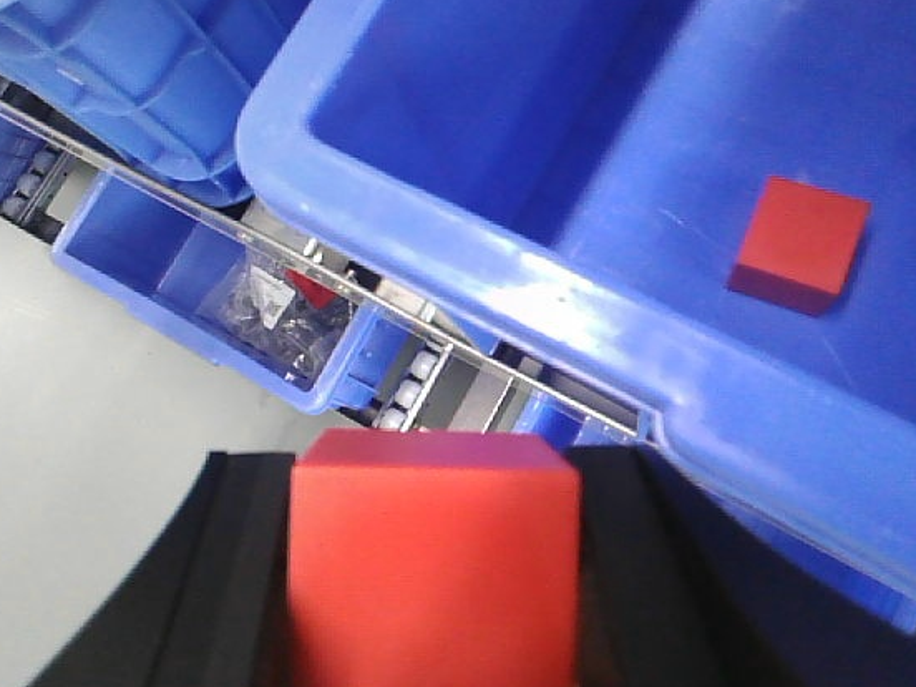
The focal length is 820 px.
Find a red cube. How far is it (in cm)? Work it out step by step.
Location: (800, 243)
Endpoints: (779, 304), (818, 188)
Apparent span = √((818 - 779)² + (304 - 188)²) = 122 px
True span ≈ 4.6 cm
Distance from the camera = focal length · true span / apparent span = 820 · 4.6 / 122 = 30.9 cm
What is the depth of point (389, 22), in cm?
20.8
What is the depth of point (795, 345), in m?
0.315
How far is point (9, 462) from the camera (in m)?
1.299
